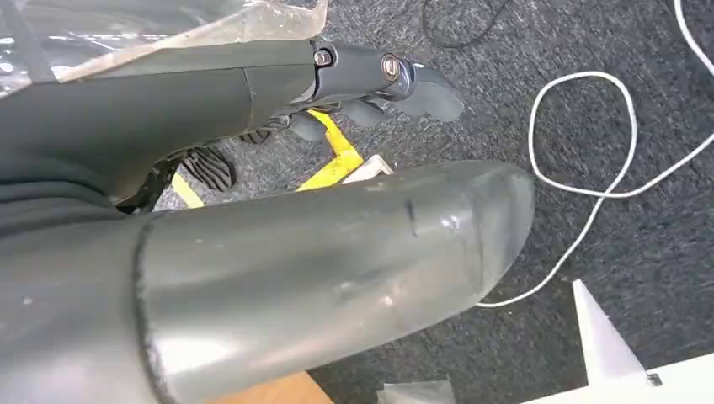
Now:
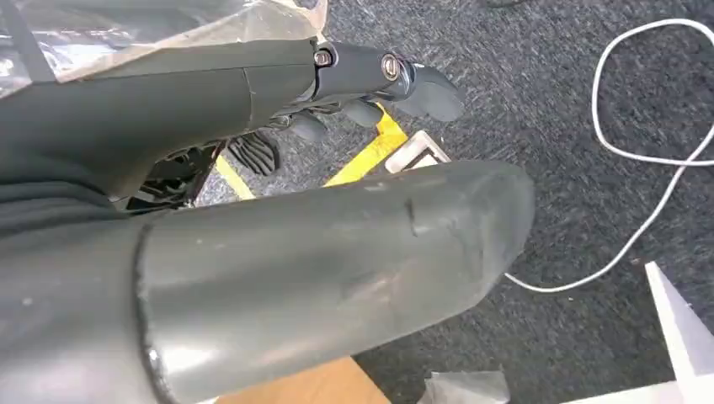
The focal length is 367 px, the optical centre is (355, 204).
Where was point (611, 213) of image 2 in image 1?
[545, 236]
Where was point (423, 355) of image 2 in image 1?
[375, 367]
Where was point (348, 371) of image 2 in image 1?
[301, 385]
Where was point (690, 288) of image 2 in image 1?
[608, 302]
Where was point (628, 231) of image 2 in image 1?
[559, 252]
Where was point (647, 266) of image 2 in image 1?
[574, 283]
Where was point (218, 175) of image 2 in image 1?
[171, 189]
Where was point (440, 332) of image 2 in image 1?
[392, 345]
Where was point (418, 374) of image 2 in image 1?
[370, 386]
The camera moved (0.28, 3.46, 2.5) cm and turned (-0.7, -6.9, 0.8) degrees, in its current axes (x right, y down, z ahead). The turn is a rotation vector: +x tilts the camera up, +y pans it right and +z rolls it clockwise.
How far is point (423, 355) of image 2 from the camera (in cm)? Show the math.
Match in image 1: (375, 367)
Lens distortion: small
With the camera's turn undone = (375, 367) rotated by (0.7, 6.9, -0.8) degrees = (422, 363)
Disparity in y = 363 − 355 = 8 px, too small to triangulate
Estimated depth ≈ 104.0 cm
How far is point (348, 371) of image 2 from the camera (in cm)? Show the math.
Match in image 1: (301, 385)
Lens distortion: small
With the camera's turn undone = (301, 385) rotated by (0.7, 6.9, -0.8) degrees = (348, 378)
Disparity in y = 378 − 371 = 7 px, too small to triangulate
Estimated depth ≈ 113.1 cm
